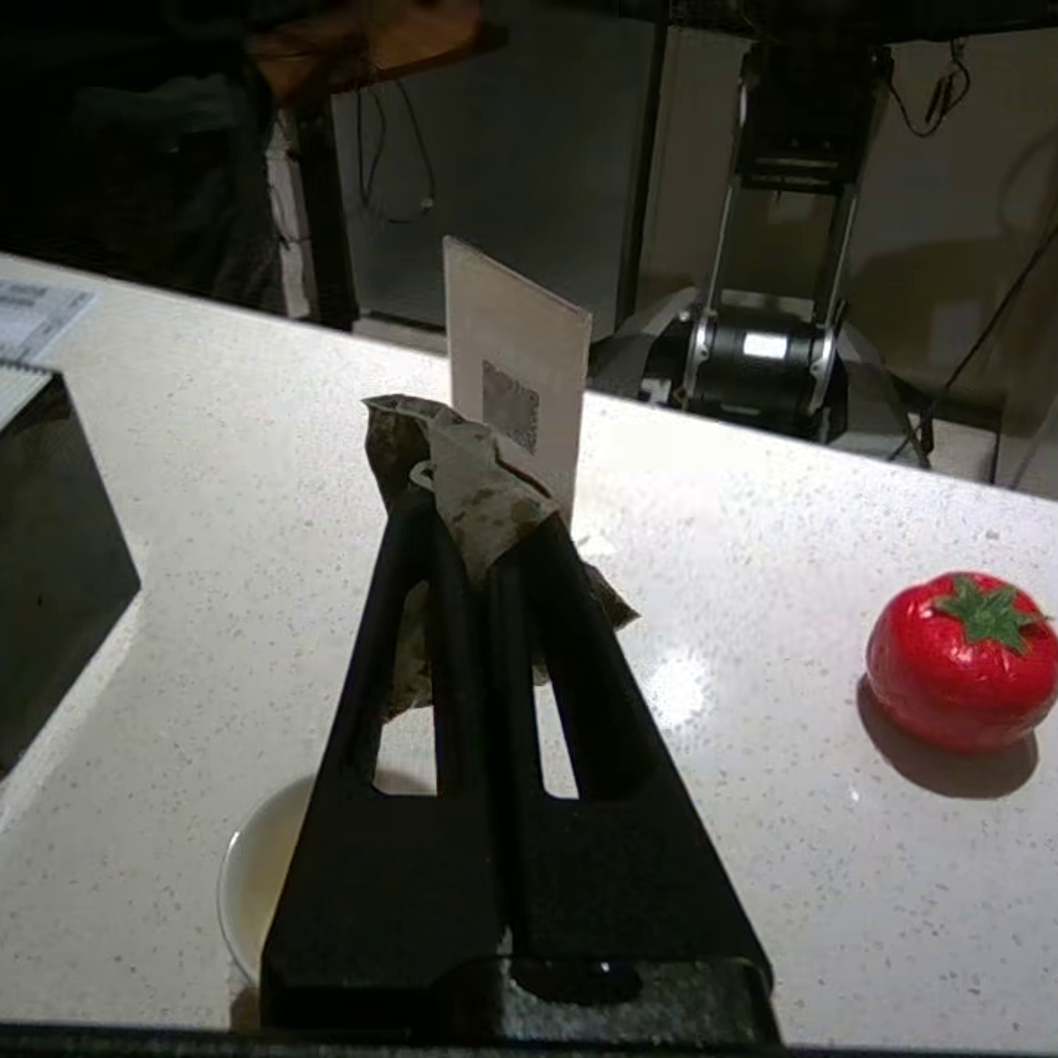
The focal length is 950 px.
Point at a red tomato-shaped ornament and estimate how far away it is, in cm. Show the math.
Location: (967, 666)
Edges: (926, 741), (1005, 584)
Apparent size = √((1005 − 926)² + (741 − 584)²) = 176 px
Actual size ≈ 7.8 cm
Depth = focal length × actual size ÷ apparent size = 950 × 7.8 ÷ 176 = 42.1 cm
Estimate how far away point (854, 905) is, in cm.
39.5
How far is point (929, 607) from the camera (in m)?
0.419
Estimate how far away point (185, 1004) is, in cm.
39.2
